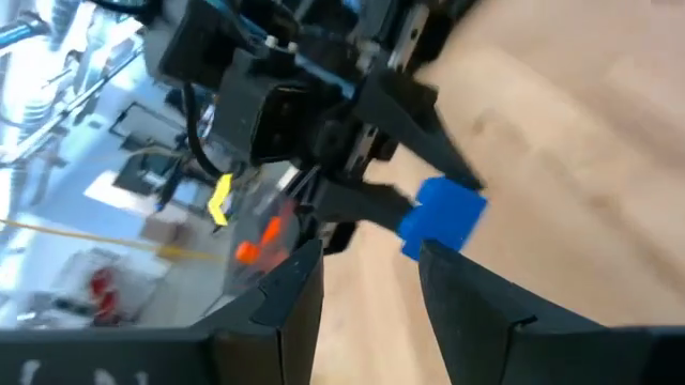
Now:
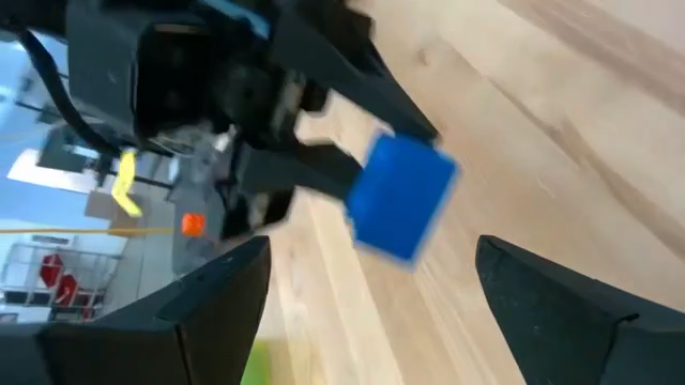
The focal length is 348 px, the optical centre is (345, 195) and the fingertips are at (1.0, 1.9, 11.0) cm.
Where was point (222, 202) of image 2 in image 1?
[298, 224]
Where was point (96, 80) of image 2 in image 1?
[231, 121]
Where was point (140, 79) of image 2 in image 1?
[260, 123]
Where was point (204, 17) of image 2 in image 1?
[308, 82]
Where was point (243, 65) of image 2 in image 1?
[331, 118]
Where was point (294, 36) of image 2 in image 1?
[373, 99]
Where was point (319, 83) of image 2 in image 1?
[390, 137]
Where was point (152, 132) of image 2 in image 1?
[258, 162]
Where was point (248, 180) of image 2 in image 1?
[323, 206]
